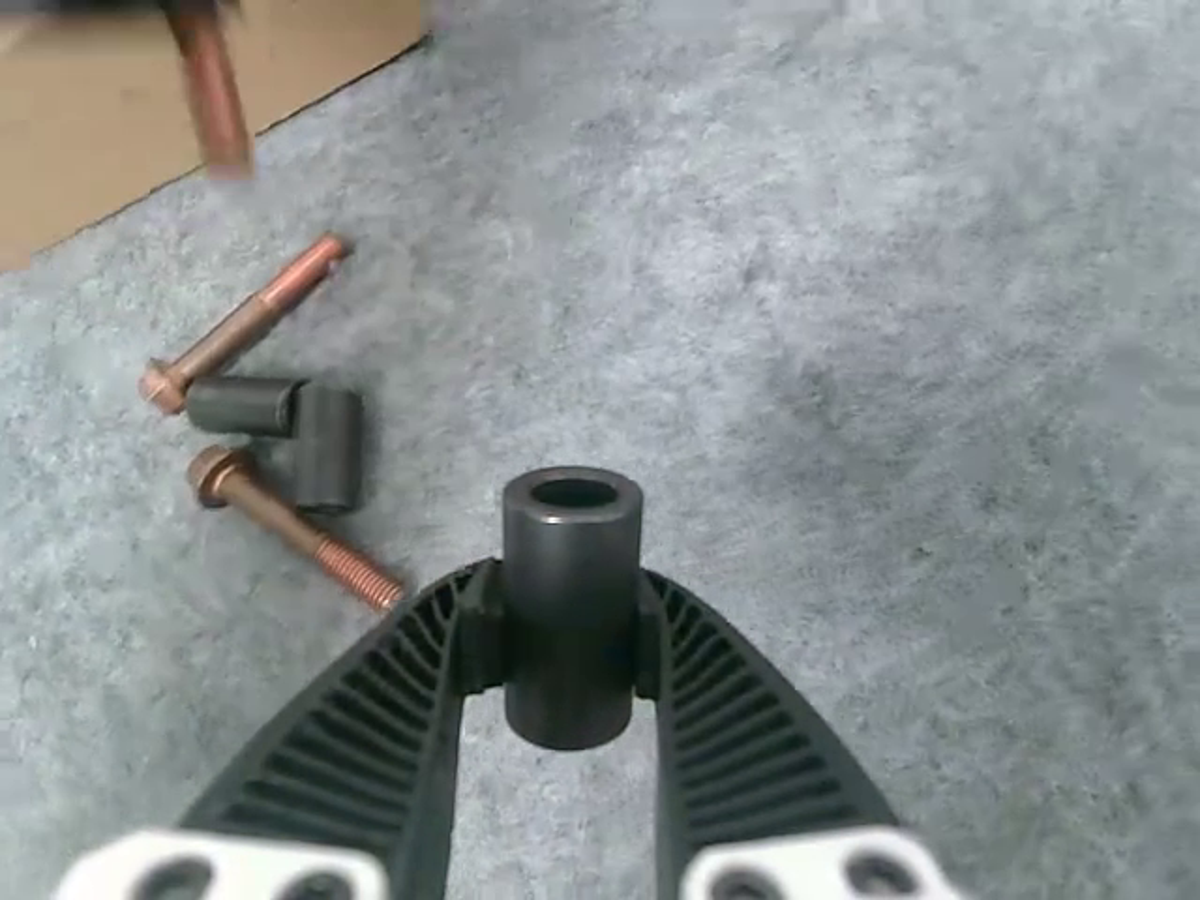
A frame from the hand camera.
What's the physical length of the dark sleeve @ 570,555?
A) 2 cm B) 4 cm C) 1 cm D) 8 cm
B)
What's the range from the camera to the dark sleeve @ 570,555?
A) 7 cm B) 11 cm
B)
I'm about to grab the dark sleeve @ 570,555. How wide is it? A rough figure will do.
2 cm
